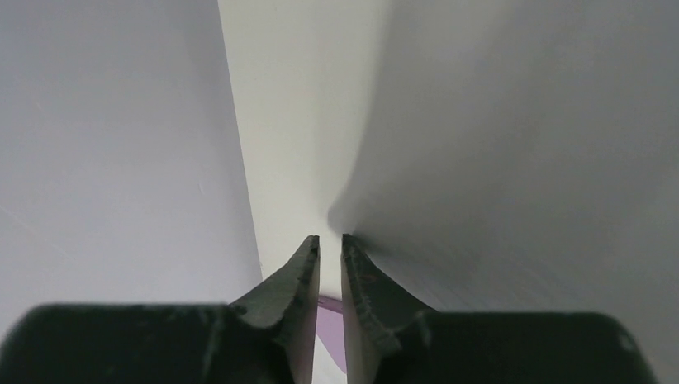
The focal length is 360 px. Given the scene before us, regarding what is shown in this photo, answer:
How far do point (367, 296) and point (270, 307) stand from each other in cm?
2.4

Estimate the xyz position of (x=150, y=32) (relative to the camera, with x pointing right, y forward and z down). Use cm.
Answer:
(-8.8, 16.5, -7.5)

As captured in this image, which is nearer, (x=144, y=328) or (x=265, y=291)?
(x=144, y=328)

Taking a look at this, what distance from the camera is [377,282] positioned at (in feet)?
0.308

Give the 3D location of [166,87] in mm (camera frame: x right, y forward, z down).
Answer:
(-92, 187, -55)

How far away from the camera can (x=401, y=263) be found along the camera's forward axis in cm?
12.7

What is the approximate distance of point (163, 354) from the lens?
0.031 m

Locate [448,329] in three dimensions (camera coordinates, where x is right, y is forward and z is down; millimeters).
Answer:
(12, 38, 15)

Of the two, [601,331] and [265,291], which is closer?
[601,331]

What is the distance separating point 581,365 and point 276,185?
0.531 ft

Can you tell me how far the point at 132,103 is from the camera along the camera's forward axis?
0.180 meters

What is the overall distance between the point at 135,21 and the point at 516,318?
18.7 cm

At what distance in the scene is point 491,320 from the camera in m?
0.038

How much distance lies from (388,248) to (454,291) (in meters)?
0.027

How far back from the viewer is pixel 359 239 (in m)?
0.142

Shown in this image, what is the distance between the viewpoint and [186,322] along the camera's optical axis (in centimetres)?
3.3

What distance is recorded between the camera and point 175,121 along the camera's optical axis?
0.204m

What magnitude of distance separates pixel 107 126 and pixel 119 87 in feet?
0.073

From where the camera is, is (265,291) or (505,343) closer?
(505,343)

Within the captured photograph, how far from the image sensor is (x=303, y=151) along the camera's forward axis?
141mm
